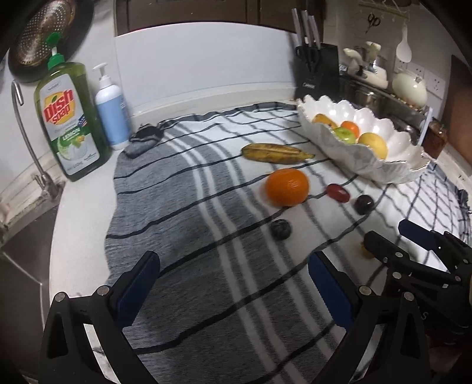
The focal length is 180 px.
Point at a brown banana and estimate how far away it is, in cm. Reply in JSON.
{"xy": [276, 154], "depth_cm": 24.1}
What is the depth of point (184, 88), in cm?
36.8
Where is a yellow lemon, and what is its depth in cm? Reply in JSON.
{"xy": [372, 140], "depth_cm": 21.9}
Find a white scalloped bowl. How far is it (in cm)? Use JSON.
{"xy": [384, 171], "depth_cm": 17.9}
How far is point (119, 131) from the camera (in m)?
0.289
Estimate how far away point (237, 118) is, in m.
0.379
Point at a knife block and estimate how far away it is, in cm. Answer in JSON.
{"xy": [320, 80], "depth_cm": 40.5}
